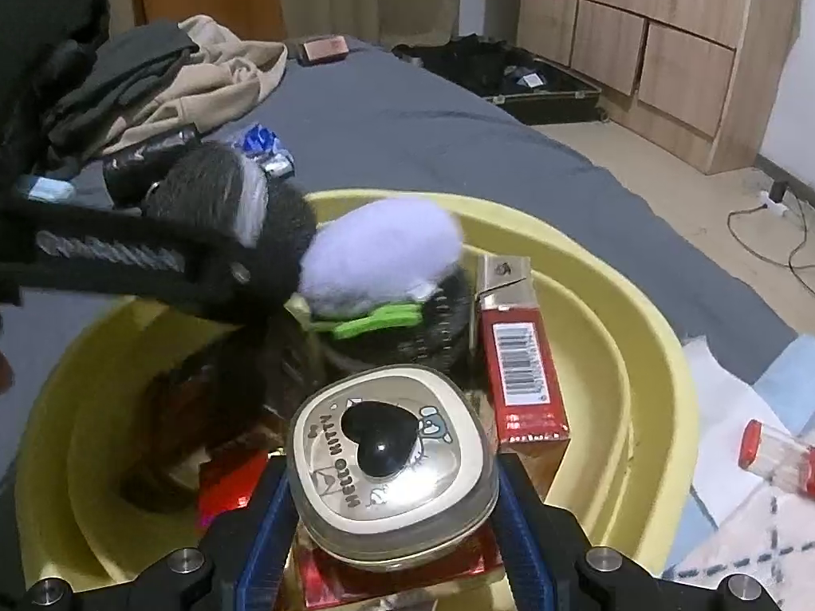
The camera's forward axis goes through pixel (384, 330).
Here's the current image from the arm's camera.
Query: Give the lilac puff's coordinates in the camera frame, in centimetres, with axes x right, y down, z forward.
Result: [-0.3, -2.8, 15.9]
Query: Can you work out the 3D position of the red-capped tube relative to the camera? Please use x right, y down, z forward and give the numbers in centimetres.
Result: [18.7, 6.0, 15.8]
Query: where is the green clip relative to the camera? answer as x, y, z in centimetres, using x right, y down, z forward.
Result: [-0.7, -0.6, 15.8]
